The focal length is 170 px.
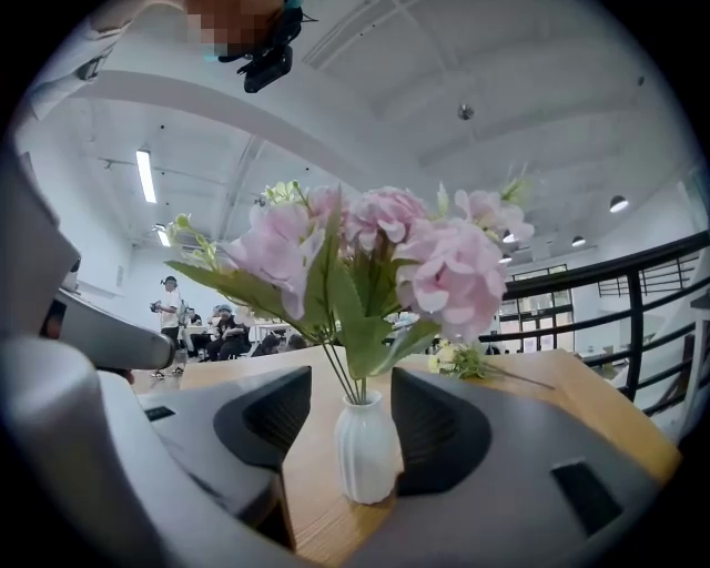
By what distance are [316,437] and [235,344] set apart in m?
3.05

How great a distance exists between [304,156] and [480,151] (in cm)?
323.5

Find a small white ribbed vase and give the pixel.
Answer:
[367, 453]

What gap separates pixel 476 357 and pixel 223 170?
366.8cm

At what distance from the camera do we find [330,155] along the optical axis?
1100 mm

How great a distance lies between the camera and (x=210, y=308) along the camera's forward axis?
4328mm

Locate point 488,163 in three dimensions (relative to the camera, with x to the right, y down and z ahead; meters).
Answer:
(2.659, -2.384, 2.353)

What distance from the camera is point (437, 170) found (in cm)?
274.7

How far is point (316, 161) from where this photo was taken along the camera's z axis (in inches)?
44.65

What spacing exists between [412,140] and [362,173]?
180.1 centimetres

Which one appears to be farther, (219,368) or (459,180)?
(459,180)

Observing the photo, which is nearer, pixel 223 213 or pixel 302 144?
pixel 302 144

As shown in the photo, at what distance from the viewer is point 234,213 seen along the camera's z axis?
337.5 cm

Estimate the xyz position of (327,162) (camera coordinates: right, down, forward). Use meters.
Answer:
(-0.212, -0.972, 1.162)

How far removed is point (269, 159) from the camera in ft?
7.09

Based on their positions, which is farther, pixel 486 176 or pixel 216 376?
pixel 486 176

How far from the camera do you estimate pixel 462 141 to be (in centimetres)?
203.3

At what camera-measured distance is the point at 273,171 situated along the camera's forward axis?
247.1 centimetres
